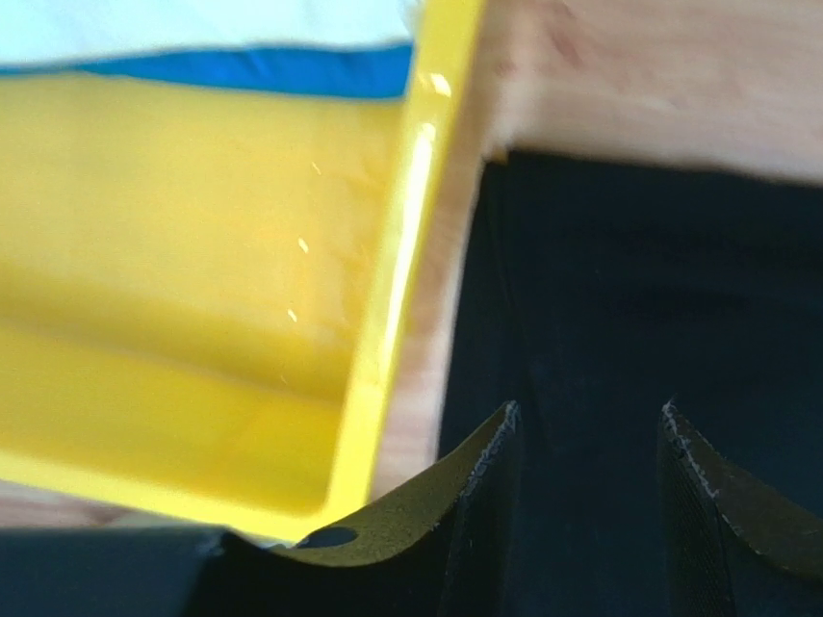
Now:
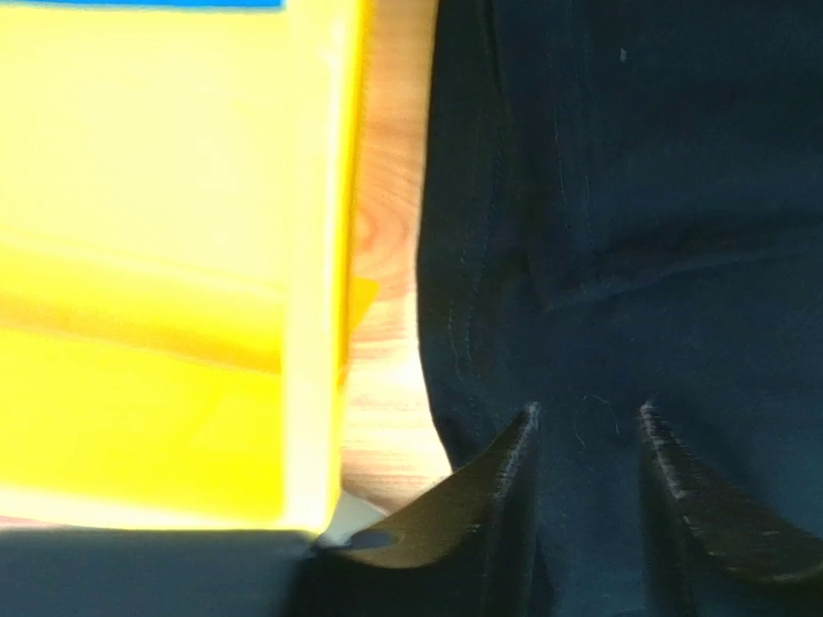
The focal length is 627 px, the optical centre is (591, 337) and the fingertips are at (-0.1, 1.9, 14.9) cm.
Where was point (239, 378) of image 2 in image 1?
[277, 400]
